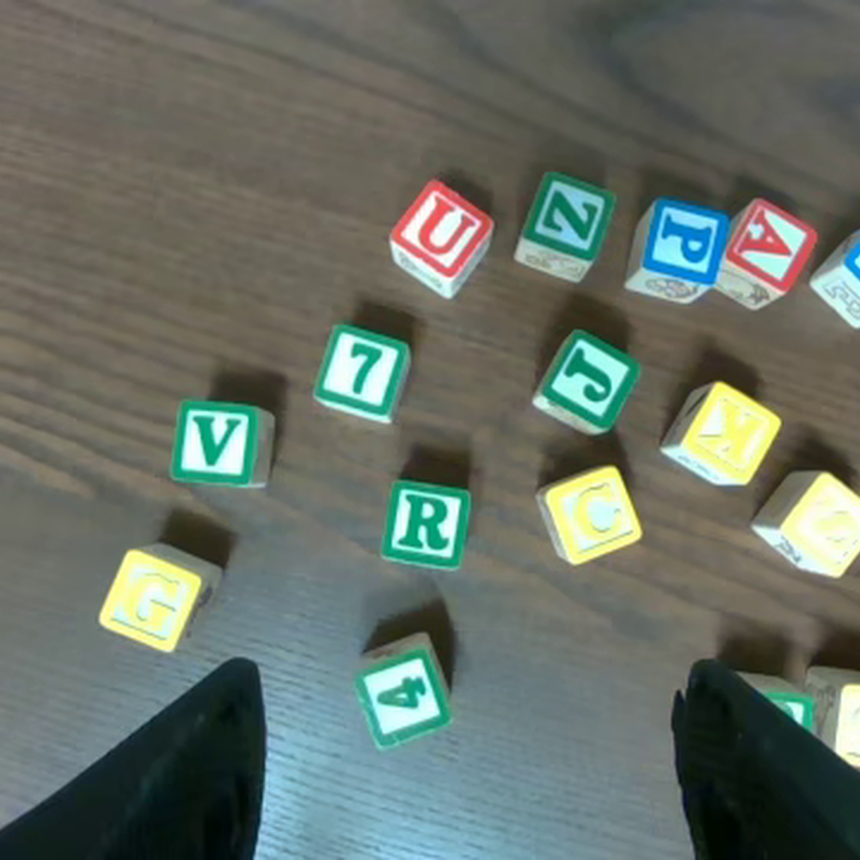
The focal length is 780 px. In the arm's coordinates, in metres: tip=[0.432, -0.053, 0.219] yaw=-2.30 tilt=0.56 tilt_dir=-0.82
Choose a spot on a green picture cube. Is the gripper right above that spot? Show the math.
Green picture cube: at (424, 524)
Going straight down, the gripper lands at: (430, 573)
Offset right in the image ≈ -0.003 m
Offset up in the image ≈ 0.018 m
Image right, in the arm's axes = (cos(yaw), sin(yaw)) = (cos(-2.30), sin(-2.30)) = (-0.666, -0.746)
Image up, in the arm's axes = (-sin(yaw), cos(yaw)) = (0.746, -0.666)
Move = offset right × image right + offset up × image up = -0.003 × (-0.666, -0.746) + 0.018 × (0.746, -0.666) = (0.015, -0.010) m
New position = tip + move = (0.432, -0.053) + (0.015, -0.010) = (0.447, -0.063) m
Length of the move = √(0.015² + (-0.010)²) = 0.018 m
Lined up (within 0.02 m)? 0.018 < 0.02, so yes
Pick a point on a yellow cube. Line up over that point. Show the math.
Yellow cube: at (584, 502)
Going straight down, the gripper lands at: (430, 573)
Offset right in the image ≈ 0.057 m
Offset up in the image ≈ 0.027 m
Image right, in the arm's axes = (cos(yaw), sin(yaw)) = (cos(-2.30), sin(-2.30)) = (-0.666, -0.746)
Image up, in the arm's axes = (-sin(yaw), cos(yaw)) = (0.746, -0.666)
Move = offset right × image right + offset up × image up = 0.057 × (-0.666, -0.746) + 0.027 × (0.746, -0.666) = (-0.018, -0.061) m
New position = tip + move = (0.432, -0.053) + (-0.018, -0.061) = (0.414, -0.114) m
Length of the move = √((-0.018)² + (-0.061)²) = 0.064 m
Lined up to begin with (within 0.02 m)? 0.064 ≥ 0.02, so no
